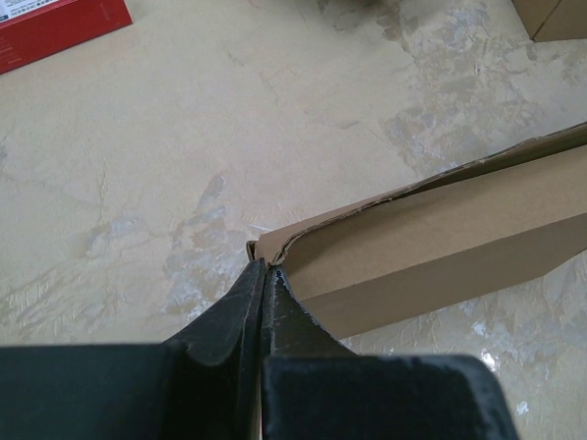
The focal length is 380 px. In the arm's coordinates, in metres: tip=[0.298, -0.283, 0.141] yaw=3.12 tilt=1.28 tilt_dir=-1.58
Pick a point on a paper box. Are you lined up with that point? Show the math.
Paper box: at (21, 24)
Where the gripper would land if it went straight down: (280, 324)
Offset right in the picture ≈ -0.233 m
Offset up in the picture ≈ 0.253 m
Picture right, in the arm's axes = (cos(yaw), sin(yaw)) = (cos(3.12), sin(3.12)) = (-1.000, 0.022)
Picture up, in the arm's axes = (-sin(yaw), cos(yaw)) = (-0.022, -1.000)
Move = offset right × picture right + offset up × picture up = -0.233 × (-1.000, 0.022) + 0.253 × (-0.022, -1.000) = (0.227, -0.258) m
Target = tip + move = (0.298, -0.283) + (0.227, -0.258) = (0.525, -0.541) m
Distance to move = √(0.227² + (-0.258)²) = 0.344 m
Lined up (within 0.02 m)? 0.344 ≥ 0.02, so no
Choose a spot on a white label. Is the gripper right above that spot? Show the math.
White label: at (8, 5)
Where the gripper would land if it went straight down: (280, 324)
Offset right in the picture ≈ -0.246 m
Offset up in the picture ≈ 0.271 m
Picture right, in the arm's axes = (cos(yaw), sin(yaw)) = (cos(3.12), sin(3.12)) = (-1.000, 0.022)
Picture up, in the arm's axes = (-sin(yaw), cos(yaw)) = (-0.022, -1.000)
Move = offset right × picture right + offset up × picture up = -0.246 × (-1.000, 0.022) + 0.271 × (-0.022, -1.000) = (0.240, -0.276) m
Target = tip + move = (0.298, -0.283) + (0.240, -0.276) = (0.538, -0.559) m
Distance to move = √(0.240² + (-0.276)²) = 0.366 m
Lined up (within 0.02 m)? 0.366 ≥ 0.02, so no
